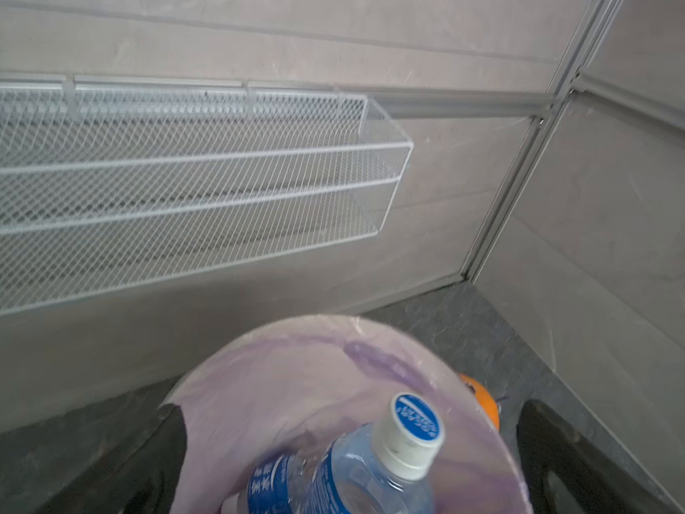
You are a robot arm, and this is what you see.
the white cap at (409, 432) alignment move from the gripper's centerline: right 3 centimetres / down 9 centimetres
end-effector offset to the blue-labelled bottle at (369, 508): right 1 centimetre / down 13 centimetres / forward 4 centimetres
range to the white cap at (409, 432): 19 centimetres
